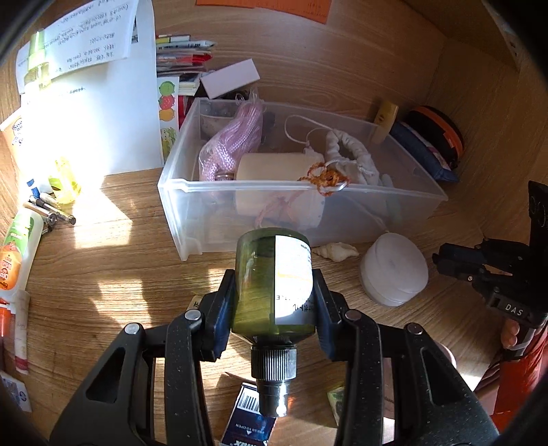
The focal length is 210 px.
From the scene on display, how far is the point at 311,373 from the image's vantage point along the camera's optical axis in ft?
0.391

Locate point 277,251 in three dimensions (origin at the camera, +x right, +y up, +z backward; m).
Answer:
(0.001, -0.013, -0.094)

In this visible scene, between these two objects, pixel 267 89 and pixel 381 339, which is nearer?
pixel 381 339

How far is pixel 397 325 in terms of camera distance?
0.149 metres

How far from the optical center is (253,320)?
0.079m

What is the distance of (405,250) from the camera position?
0.545ft

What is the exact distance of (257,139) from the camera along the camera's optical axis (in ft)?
0.653

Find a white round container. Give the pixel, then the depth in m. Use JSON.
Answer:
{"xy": [394, 270], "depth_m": 0.149}

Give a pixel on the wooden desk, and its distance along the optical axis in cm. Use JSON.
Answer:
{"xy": [102, 274], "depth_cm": 13.2}

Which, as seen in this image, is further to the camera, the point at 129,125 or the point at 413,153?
the point at 413,153

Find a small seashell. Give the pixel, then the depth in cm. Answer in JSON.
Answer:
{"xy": [335, 251], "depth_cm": 17.7}

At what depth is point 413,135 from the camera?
334 mm

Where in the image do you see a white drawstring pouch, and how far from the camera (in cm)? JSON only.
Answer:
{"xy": [346, 154], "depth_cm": 20.5}

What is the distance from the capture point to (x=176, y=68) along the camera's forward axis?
161mm

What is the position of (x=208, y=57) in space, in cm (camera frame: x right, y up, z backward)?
(-7.1, 17.8, -16.5)

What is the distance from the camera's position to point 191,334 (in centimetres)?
6.6

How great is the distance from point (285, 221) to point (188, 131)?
0.109m

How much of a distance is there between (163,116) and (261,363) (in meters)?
0.252

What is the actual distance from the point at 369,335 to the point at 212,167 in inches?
5.75

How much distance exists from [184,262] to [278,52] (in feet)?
1.072

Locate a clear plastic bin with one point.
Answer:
(239, 192)

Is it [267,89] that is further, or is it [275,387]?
[267,89]

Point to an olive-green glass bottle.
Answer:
(274,284)
